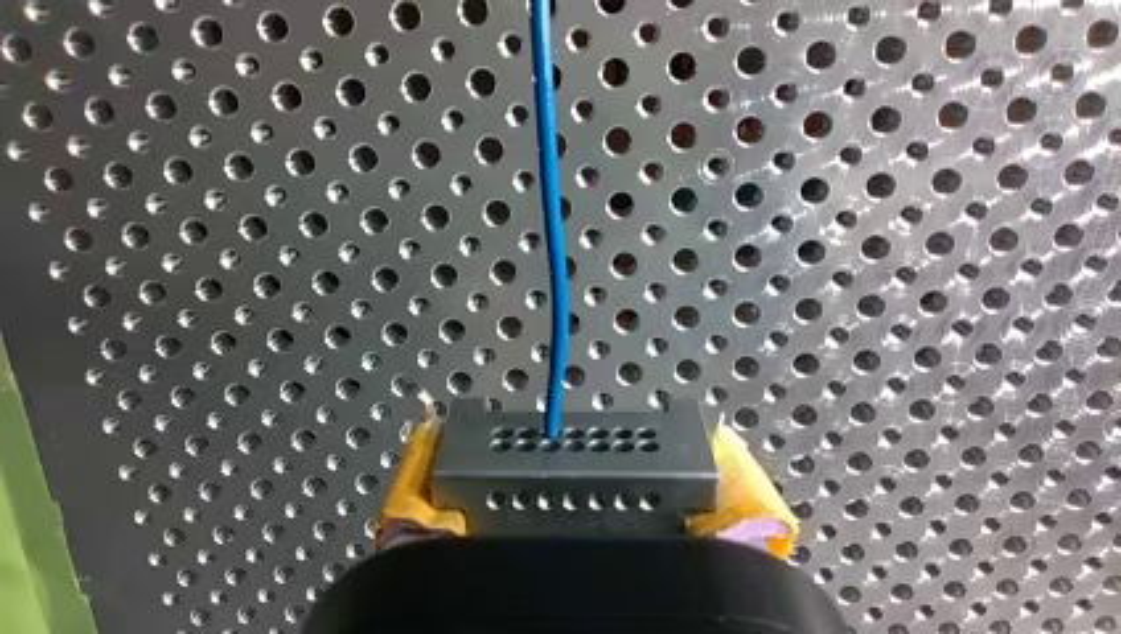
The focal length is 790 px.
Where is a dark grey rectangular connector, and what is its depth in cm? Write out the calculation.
Location: (612, 482)
Endpoints: (437, 466), (715, 466)
Size in the image = 715 - 437 = 278 px
True size ≈ 4.0 cm
Distance from the camera = focal length × true size / size in the image = 790 × 4.0 / 278 = 11.4 cm
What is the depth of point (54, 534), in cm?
31.5
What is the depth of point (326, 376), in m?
0.282
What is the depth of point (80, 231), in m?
0.268
